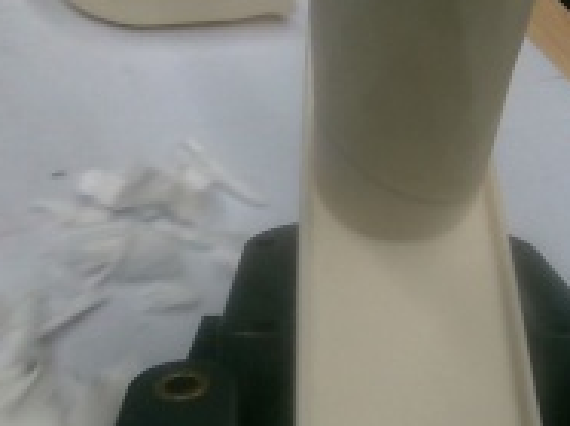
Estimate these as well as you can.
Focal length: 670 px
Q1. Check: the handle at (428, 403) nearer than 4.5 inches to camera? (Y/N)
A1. Y

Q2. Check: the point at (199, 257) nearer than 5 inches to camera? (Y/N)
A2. N

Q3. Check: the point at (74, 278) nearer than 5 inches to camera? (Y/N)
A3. N

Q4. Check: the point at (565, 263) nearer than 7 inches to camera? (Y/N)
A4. N

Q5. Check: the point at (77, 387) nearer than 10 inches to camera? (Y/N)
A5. Y

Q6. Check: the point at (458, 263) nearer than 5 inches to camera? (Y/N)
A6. Y

